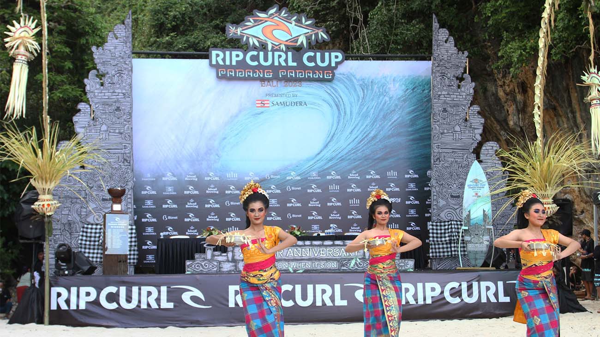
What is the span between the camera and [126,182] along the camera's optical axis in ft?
35.2

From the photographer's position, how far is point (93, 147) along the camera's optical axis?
955 centimetres

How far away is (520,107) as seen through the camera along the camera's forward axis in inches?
495

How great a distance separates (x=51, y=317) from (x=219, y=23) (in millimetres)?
10987

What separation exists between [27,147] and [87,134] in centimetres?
342

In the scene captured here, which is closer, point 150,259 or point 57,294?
point 57,294

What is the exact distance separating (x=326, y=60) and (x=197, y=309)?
18.1 feet

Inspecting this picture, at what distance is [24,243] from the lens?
35.3ft

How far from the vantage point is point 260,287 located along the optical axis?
5.08m

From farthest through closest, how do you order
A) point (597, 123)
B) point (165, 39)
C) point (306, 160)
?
point (165, 39), point (306, 160), point (597, 123)

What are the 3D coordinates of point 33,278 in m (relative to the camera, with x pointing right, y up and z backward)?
(-3.10, -1.28, -7.64)

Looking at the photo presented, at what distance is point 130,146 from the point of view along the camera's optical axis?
35.5 feet

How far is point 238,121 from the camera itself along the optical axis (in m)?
11.4

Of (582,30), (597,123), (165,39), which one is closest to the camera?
(597,123)

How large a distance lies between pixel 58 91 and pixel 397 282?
10134mm

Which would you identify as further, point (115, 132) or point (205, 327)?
point (115, 132)

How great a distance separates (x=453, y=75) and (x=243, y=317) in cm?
593

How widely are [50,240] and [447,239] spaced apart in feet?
21.1

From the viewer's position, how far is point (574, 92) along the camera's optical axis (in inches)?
426

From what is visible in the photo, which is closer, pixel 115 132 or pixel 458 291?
pixel 458 291

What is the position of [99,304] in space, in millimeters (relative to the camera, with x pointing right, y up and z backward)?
(-2275, -1547, -7461)

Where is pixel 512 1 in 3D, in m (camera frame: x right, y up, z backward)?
(3.57, 2.82, -11.07)

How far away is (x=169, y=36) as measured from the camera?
1661 centimetres
